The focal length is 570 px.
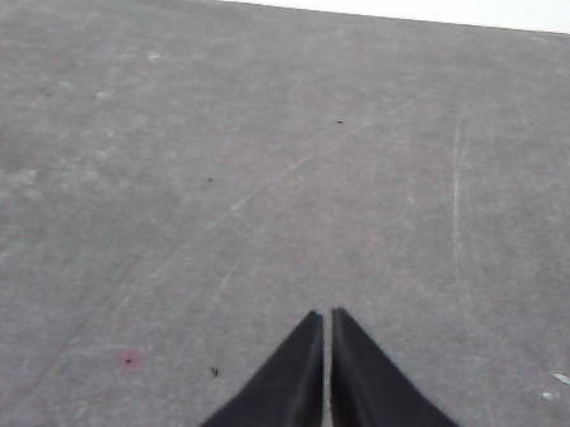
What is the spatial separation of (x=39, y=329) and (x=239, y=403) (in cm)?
20.7

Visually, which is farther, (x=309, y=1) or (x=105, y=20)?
(x=309, y=1)

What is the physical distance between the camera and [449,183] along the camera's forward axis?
0.382 metres

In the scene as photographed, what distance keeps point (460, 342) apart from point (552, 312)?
59 mm

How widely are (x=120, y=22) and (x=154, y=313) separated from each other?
41.7 cm

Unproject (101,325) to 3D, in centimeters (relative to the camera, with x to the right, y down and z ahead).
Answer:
(-8.2, 5.0, 26.8)

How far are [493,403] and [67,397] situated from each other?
175 mm

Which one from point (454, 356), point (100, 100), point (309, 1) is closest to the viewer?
point (454, 356)

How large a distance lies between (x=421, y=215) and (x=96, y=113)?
250 mm

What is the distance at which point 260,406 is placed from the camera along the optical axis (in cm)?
8.5

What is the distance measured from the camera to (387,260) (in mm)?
314

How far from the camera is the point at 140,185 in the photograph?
361 millimetres

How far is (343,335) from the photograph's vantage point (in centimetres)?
11.2

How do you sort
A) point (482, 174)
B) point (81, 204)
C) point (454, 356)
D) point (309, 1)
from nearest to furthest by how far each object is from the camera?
point (454, 356)
point (81, 204)
point (482, 174)
point (309, 1)

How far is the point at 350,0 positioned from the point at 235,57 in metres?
0.206

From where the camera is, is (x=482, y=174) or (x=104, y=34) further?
(x=104, y=34)

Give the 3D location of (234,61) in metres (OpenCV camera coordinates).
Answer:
(-0.047, -0.142, 0.534)

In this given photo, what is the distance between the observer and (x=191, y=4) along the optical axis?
0.661 m

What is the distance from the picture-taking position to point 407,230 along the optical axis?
0.337m

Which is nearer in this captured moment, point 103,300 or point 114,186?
point 103,300

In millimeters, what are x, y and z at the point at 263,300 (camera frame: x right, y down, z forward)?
(-10, 43, 286)

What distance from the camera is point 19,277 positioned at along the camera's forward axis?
0.955 ft

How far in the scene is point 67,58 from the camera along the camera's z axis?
510 millimetres
